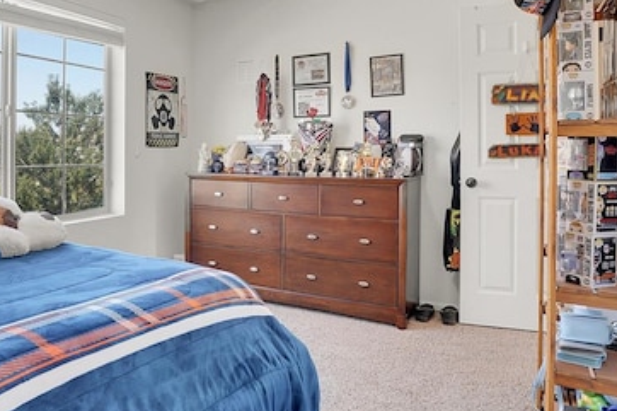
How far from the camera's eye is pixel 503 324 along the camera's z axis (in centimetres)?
364

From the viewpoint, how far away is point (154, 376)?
1329mm

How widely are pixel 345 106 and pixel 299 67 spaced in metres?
0.50

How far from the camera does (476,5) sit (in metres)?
3.59

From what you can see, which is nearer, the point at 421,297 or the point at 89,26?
the point at 89,26

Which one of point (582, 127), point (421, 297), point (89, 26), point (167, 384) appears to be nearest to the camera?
point (167, 384)

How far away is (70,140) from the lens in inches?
134

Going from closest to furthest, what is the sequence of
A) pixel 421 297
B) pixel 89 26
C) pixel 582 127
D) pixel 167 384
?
pixel 167 384
pixel 582 127
pixel 89 26
pixel 421 297

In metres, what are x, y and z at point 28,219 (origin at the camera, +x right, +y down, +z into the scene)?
(-1.32, 0.07, 2.26)

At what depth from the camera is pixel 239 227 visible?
3.87 m

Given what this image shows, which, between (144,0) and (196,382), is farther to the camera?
(144,0)

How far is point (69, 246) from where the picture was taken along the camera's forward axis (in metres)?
2.32

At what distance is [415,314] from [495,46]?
1.84 m

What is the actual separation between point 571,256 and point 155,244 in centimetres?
312

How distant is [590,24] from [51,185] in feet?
10.0

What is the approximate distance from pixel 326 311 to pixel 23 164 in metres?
2.24

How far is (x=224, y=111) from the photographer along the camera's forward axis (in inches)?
174

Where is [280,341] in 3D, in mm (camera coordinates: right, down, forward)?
(-112, 468, 1877)

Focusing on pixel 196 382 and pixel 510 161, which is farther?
pixel 510 161

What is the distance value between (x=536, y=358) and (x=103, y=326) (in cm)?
249

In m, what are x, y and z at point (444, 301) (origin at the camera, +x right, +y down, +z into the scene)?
(0.90, 0.64, 3.94)

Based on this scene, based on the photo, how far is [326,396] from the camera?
8.21 ft

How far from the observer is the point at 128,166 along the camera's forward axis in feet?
12.4
